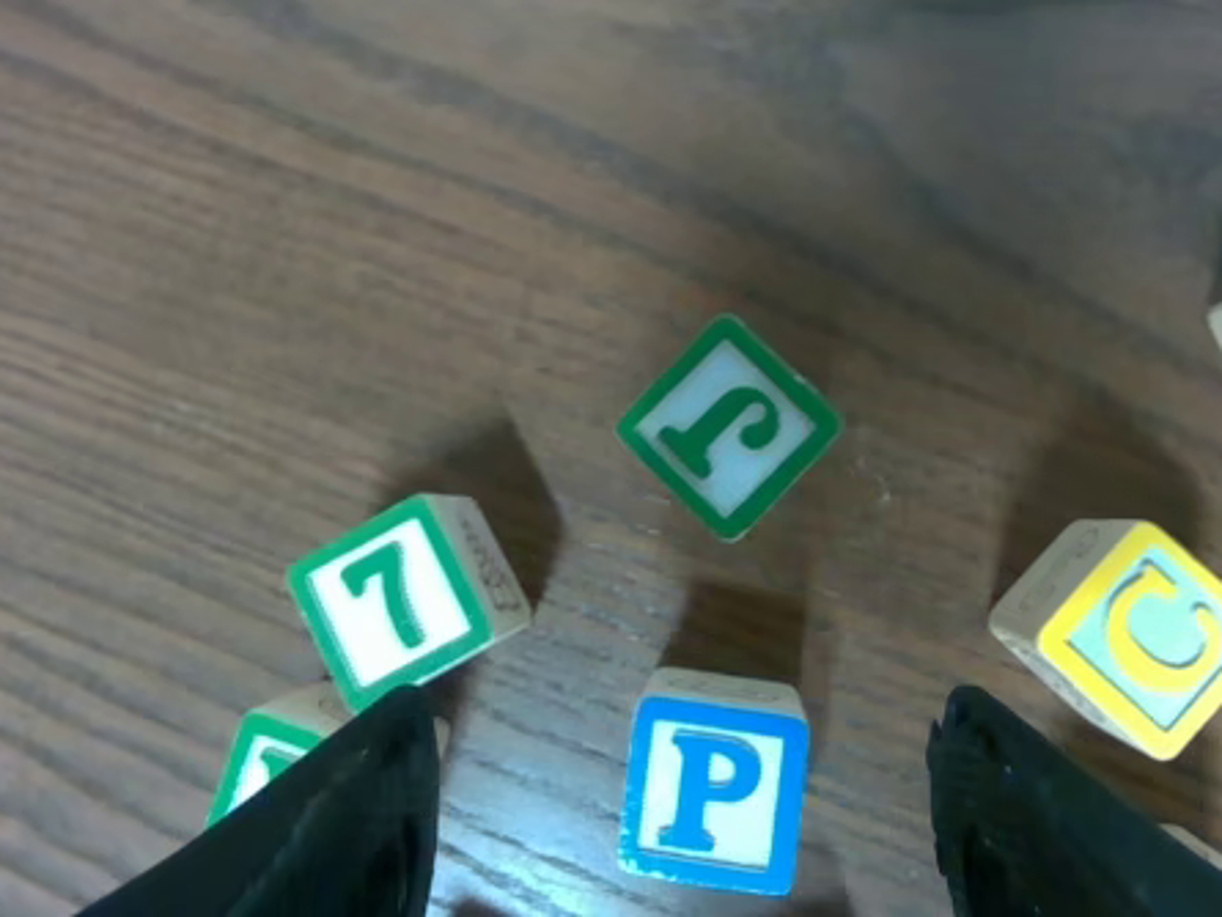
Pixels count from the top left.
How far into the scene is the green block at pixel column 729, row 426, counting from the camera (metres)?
0.157 m
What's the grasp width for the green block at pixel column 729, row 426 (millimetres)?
29 mm
